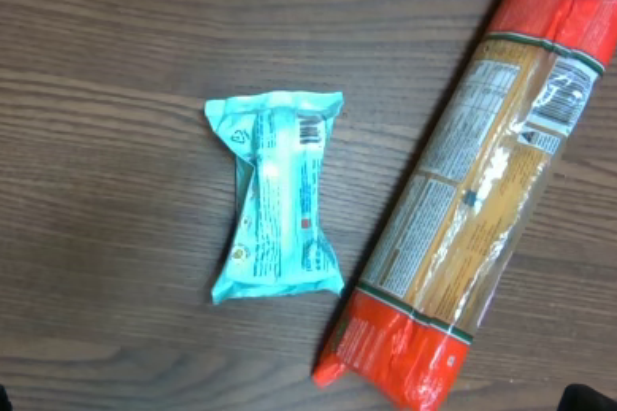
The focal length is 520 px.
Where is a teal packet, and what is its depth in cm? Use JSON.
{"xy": [270, 126], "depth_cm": 30.3}
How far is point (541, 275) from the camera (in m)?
0.36
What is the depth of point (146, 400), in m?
0.33
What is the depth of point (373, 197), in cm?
34.4
